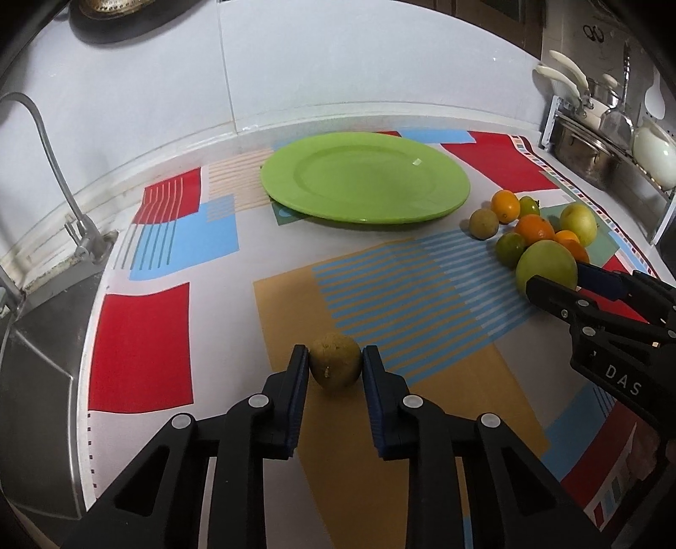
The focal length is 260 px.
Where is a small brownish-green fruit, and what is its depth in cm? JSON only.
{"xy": [336, 359], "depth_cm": 10.8}
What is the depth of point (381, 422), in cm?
7.1
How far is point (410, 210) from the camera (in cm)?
19.9
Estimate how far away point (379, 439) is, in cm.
6.9
